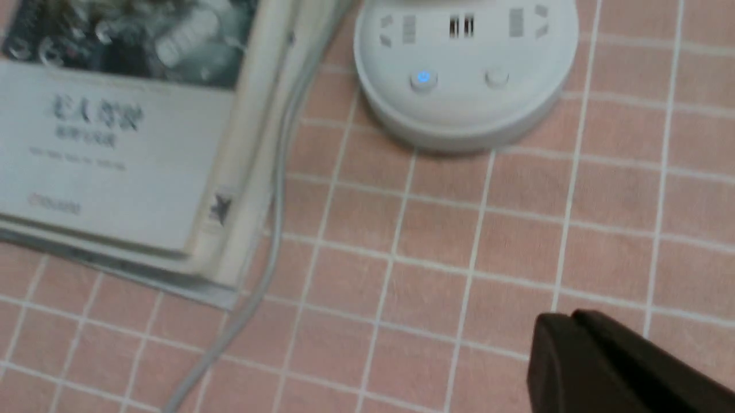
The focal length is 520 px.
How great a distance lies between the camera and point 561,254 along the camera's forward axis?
11.83 inches

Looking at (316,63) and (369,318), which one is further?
(316,63)

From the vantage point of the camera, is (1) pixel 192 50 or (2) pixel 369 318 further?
(1) pixel 192 50

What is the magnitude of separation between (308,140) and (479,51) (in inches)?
4.80

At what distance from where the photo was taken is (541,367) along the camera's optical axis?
0.111 m

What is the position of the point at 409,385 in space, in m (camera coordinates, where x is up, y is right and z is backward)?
(-0.098, 0.024, -0.294)

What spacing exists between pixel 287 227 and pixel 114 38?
0.569 feet

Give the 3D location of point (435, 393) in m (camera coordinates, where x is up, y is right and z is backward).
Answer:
(-0.101, 0.038, -0.290)

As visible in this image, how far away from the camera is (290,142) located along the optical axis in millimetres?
348

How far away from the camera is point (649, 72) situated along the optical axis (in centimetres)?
31.8

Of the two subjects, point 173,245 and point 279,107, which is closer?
point 173,245

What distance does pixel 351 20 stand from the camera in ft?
1.194

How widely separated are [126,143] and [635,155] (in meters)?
0.308

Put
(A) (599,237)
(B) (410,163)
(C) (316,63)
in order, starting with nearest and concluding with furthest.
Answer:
1. (A) (599,237)
2. (B) (410,163)
3. (C) (316,63)

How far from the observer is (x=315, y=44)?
359mm

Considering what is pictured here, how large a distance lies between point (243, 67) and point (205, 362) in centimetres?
18.4

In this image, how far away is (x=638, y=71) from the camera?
1.047 feet

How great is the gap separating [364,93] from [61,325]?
250mm

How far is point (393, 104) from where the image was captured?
0.312 meters

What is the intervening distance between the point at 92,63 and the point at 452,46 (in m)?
0.236

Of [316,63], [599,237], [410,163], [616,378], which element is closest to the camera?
[616,378]

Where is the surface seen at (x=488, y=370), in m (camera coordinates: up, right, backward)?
(-0.088, 0.067, -0.289)

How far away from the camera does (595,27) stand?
13.03 inches
